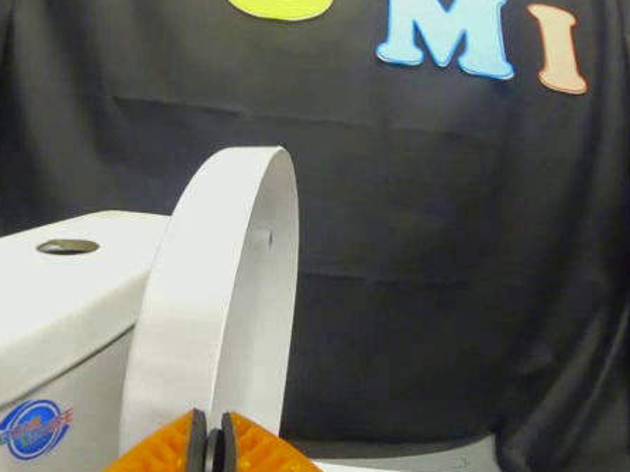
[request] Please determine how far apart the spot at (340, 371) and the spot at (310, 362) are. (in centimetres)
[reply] My estimate is 8.3 centimetres.
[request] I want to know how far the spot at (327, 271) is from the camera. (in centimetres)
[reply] The depth is 107.3 centimetres.
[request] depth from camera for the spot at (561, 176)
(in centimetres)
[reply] It's about 113.3 centimetres away.
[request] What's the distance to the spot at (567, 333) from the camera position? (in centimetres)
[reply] Somewhere near 115.5 centimetres.
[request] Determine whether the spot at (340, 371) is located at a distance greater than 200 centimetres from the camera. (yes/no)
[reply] no
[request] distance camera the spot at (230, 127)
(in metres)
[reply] The depth is 1.001 metres.
